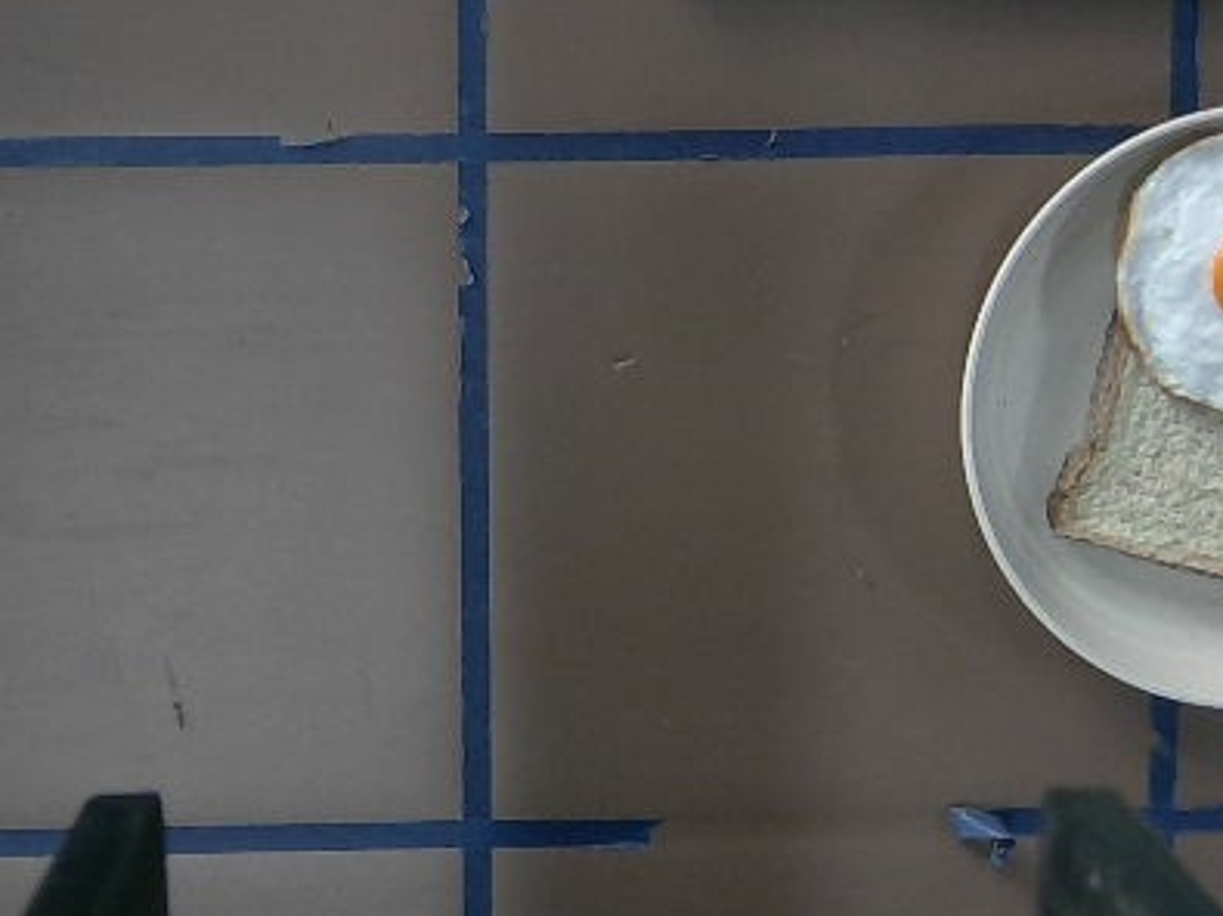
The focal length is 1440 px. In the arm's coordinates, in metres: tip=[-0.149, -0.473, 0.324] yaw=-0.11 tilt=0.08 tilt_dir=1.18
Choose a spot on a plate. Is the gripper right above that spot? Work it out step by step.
Plate: at (1190, 635)
Going straight down, the gripper lands at: (502, 450)
Error right in the picture ≈ 0.231 m
Error up in the picture ≈ -0.066 m
Picture right, in the arm's axes = (cos(yaw), sin(yaw)) = (cos(-0.11), sin(-0.11)) = (0.994, -0.110)
Picture up, in the arm's axes = (-sin(yaw), cos(yaw)) = (0.110, 0.994)
Move = error right × picture right + error up × picture up = 0.231 × (0.994, -0.110) + (-0.066) × (0.110, 0.994) = (0.222, -0.091) m
Goal = tip + move = (-0.149, -0.473) + (0.222, -0.091) = (0.073, -0.564) m
Distance to move = √(0.222² + (-0.091)²) = 0.240 m
Lined up (within 0.02 m)? 0.240 ≥ 0.02, so no
